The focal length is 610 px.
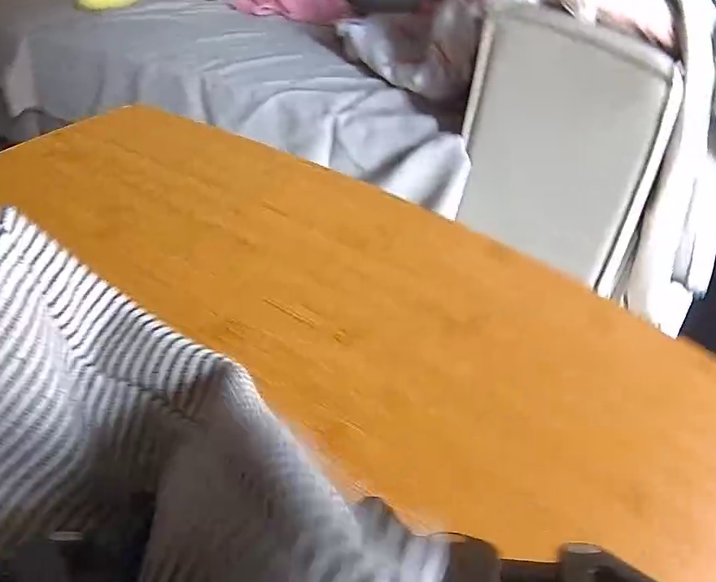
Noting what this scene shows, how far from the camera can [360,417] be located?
0.267 meters

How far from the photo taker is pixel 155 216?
37.8 centimetres

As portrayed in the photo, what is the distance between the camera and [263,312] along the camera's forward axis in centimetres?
31.4

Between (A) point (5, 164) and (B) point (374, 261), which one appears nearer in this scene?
(B) point (374, 261)

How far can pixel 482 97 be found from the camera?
736 millimetres

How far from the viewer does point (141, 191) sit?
403 mm

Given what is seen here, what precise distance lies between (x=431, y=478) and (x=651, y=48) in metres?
0.638

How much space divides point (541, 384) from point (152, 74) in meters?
0.964

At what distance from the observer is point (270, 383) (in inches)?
10.80

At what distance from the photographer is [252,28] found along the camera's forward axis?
112.6cm

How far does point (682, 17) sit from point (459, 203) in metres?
0.406

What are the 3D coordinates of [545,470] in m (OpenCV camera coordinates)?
(0.088, 0.079, 0.261)

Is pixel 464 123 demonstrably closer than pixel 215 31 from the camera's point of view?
Yes

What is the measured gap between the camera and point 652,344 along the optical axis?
358 mm

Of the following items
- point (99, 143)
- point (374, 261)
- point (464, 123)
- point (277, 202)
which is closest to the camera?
point (374, 261)

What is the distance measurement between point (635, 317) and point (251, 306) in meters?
0.251

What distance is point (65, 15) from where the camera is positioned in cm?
124.7

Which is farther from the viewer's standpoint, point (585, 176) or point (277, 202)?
point (585, 176)

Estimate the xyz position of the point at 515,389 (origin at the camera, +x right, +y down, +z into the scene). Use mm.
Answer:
(82, 48, 302)

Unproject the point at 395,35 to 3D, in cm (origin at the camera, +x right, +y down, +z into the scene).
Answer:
(7.4, -43.1, 96.2)

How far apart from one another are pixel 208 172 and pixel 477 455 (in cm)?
29.0

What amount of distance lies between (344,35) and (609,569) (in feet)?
3.383

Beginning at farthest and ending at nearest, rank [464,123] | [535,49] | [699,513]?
[464,123] > [535,49] > [699,513]
